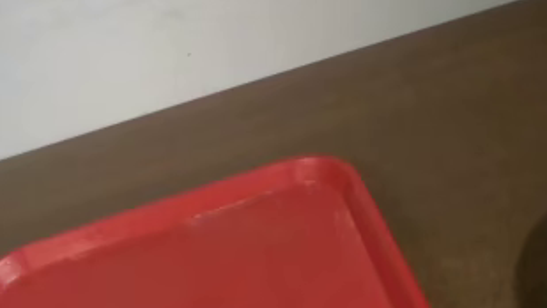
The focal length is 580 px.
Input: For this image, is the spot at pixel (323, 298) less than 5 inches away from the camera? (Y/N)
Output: N
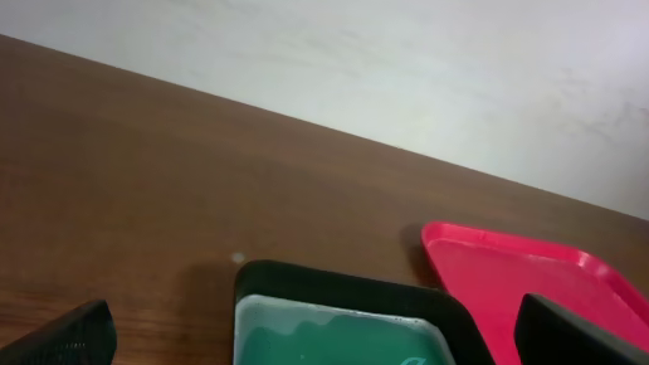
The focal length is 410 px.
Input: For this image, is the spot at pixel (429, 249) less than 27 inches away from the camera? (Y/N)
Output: Y
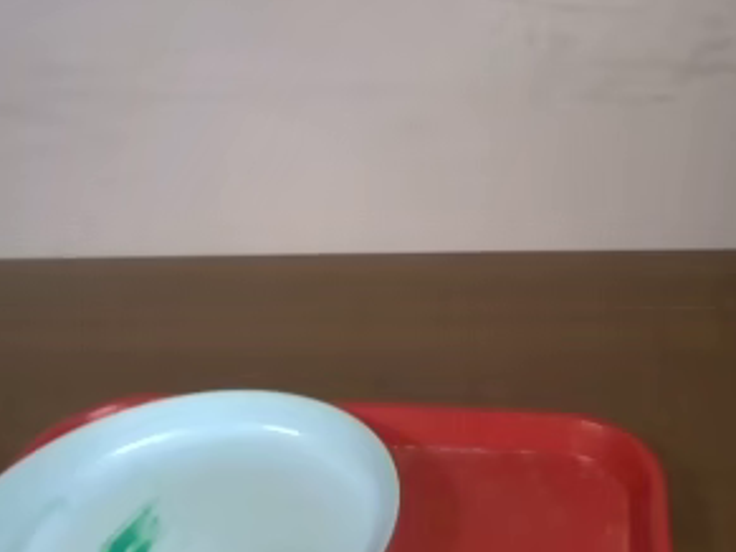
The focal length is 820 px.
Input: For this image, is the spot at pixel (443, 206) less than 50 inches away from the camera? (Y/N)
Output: Y
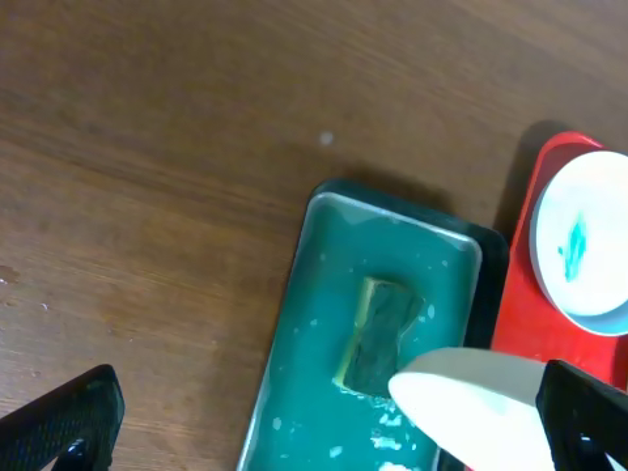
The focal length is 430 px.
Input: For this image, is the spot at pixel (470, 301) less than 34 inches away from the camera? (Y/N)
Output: Y
